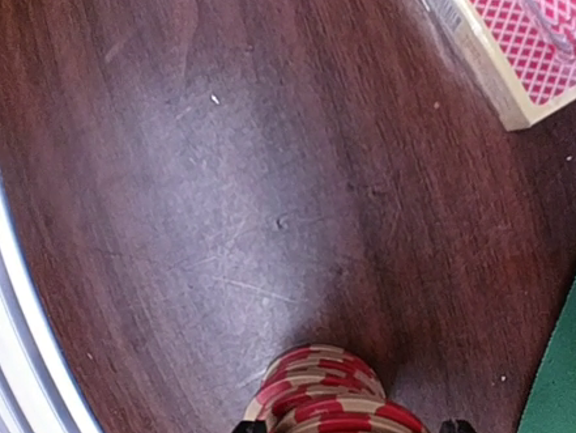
**Question:** please estimate depth for point (507, 177)
Answer in cm.
**Answer:** Estimated at 11.8 cm.

**Question:** which one closer to camera, point (540, 28) or point (209, 398)?
**Answer:** That would be point (540, 28).

**Question:** Report the depth value at point (380, 59). Answer in cm.
**Answer:** About 12.1 cm.

**Question:** How far is point (362, 348) from where the picture was taken? Answer in cm.
**Answer:** Somewhere near 13.1 cm.

**Question:** Estimate depth: point (213, 280). Answer in cm.
**Answer:** Around 13.7 cm.

